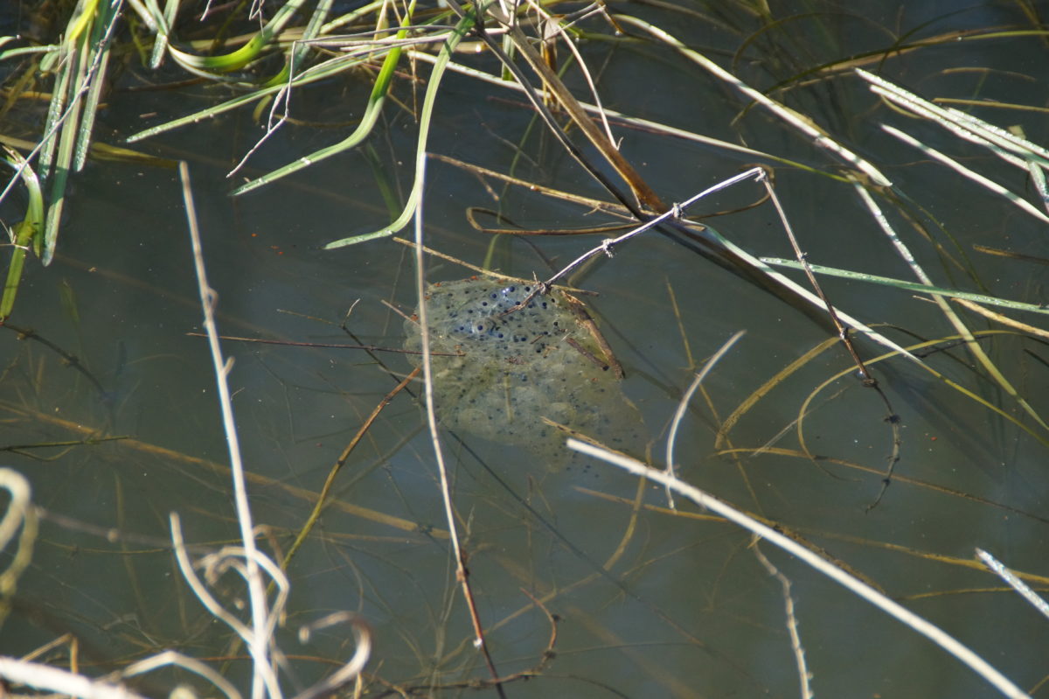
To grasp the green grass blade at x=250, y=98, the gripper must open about 5 mm.
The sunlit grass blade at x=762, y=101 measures 5 mm across.
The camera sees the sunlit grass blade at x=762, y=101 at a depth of 648 mm.
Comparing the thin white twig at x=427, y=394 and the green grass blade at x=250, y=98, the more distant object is the green grass blade.
